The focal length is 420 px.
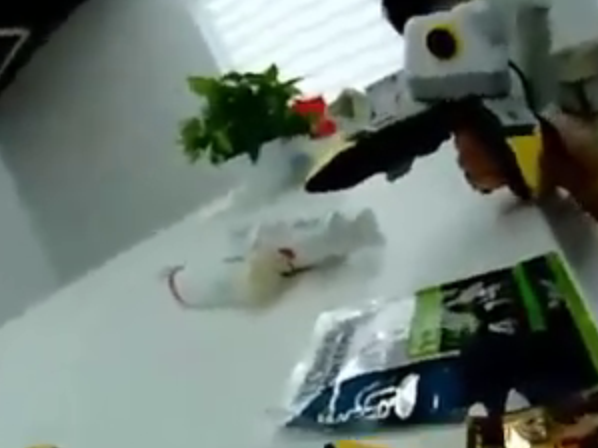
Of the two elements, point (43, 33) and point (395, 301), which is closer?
point (395, 301)

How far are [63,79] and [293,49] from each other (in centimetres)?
189.2

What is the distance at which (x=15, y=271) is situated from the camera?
8.141 feet

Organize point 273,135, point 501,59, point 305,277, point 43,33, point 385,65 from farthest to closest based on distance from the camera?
point 43,33, point 385,65, point 273,135, point 305,277, point 501,59

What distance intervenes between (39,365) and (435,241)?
0.464 m

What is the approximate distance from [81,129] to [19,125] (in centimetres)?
85.1

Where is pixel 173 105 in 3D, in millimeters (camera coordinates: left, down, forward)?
(825, -825, 2725)

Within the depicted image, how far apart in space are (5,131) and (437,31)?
4194 mm

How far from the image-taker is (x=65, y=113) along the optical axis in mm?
2978

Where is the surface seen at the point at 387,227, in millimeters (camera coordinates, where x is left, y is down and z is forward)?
(-91, 2, 430)

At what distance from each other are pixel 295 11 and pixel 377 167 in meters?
2.438

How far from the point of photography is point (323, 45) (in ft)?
7.875

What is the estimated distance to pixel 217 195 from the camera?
2823mm

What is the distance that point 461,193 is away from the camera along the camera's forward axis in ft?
1.423

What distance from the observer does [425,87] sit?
0.968 feet

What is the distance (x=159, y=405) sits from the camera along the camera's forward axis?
246 mm

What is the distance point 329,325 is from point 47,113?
3.631 m

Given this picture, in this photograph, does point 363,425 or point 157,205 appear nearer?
point 363,425

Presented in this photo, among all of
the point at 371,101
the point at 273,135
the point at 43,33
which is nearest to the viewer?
the point at 273,135

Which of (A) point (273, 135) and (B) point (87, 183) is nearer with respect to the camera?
(A) point (273, 135)

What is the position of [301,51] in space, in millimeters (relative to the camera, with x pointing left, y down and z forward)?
(-58, -1046, 2444)

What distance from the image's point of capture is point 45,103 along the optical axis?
3.013 meters

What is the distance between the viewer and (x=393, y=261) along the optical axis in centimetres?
33.8
